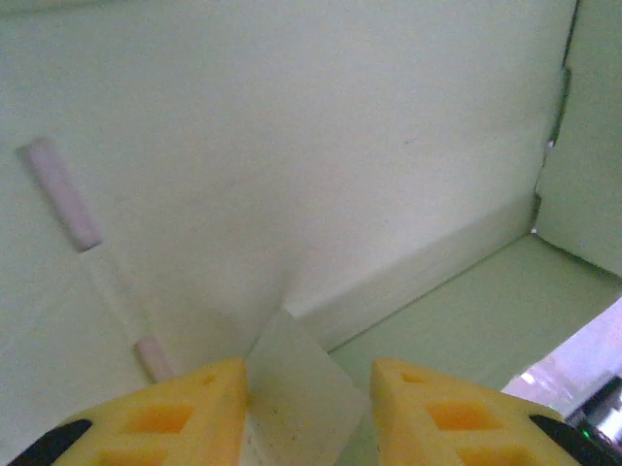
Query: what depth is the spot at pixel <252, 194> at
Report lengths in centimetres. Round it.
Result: 8
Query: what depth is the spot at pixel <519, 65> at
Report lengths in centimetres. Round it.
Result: 11
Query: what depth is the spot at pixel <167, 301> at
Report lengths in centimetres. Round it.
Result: 8
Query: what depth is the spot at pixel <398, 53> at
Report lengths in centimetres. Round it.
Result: 9
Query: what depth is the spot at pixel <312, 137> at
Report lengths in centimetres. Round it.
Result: 8
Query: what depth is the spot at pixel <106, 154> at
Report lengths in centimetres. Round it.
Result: 7
